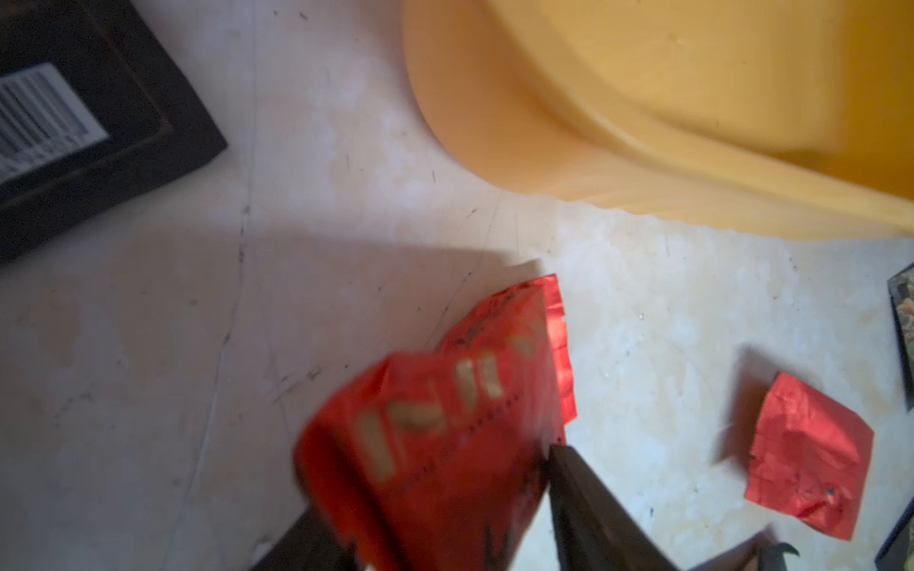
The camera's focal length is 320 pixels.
Relative to the jaws, the side-to-side position of the red sachet @ column 814, row 438 is 16.5 centimetres to the right.
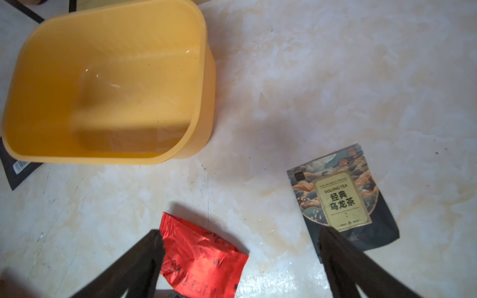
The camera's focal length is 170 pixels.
Relative to the jaws, the side-to-side position of the shallow yellow plastic storage box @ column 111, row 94 is 19.6 centimetres to the left.
